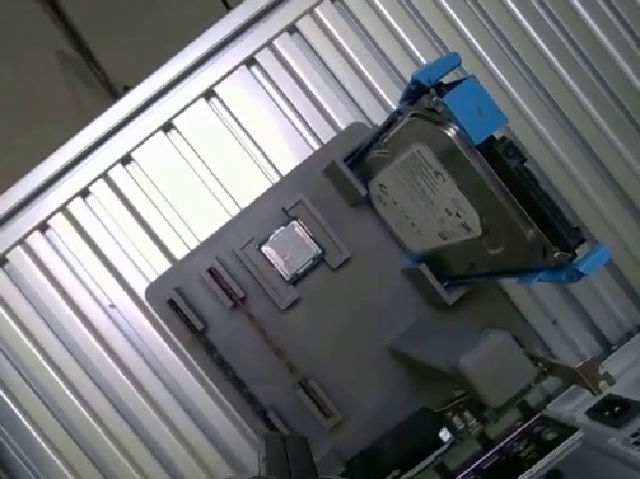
From the viewpoint of this photo, the grey parts tray at (294, 297) is 36cm away.
In camera coordinates, the small silver processor chip at (292, 250) has a depth of 36cm.
From the image, the width of the small silver processor chip at (292, 250) is estimated at 3cm.
The grey parts tray at (294, 297) lies at a distance from the small silver processor chip at (292, 250) of about 3cm.
